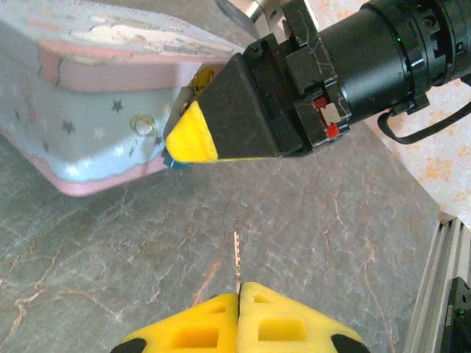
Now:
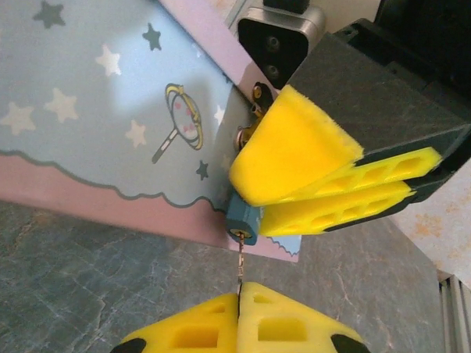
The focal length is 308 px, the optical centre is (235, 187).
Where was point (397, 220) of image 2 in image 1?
[408, 163]
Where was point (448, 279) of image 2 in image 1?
[451, 221]
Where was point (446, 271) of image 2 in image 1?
[450, 213]
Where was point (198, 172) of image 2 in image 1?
moved
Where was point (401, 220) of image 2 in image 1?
[411, 163]
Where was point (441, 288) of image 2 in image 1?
[441, 228]
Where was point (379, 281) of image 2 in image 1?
[374, 210]
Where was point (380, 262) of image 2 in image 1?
[379, 196]
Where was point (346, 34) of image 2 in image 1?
moved
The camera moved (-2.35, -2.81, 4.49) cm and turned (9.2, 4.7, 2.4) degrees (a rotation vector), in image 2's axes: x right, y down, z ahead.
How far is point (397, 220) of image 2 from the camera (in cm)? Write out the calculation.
In image 1: (408, 163)
Lens distortion: small
Without the rotation = (408, 163) rotated by (-9.2, -4.7, -2.4) degrees = (376, 206)
Parallax in x = 376 - 397 = -21 px
Pixels from centre = 376 - 235 = 141 px
Depth = (focal length * move right - pixels from centre * move ahead) / parallax = (308 * (-2.35) - 141 * 4.49) / (-21) = (-723.8 - 633.09) / (-21) = -1356.89 / (-21) = 64.6 cm
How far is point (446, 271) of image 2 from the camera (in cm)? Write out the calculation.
In image 1: (450, 213)
Lens distortion: small
Without the rotation = (450, 213) rotated by (-9.2, -4.7, -2.4) degrees = (421, 253)
Parallax in x = 421 - 446 = -25 px
Pixels from centre = 421 - 235 = 186 px
Depth = (focal length * move right - pixels from centre * move ahead) / parallax = (308 * (-2.35) - 186 * 4.49) / (-25) = (-723.8 - 835.14) / (-25) = -1558.94 / (-25) = 62.4 cm
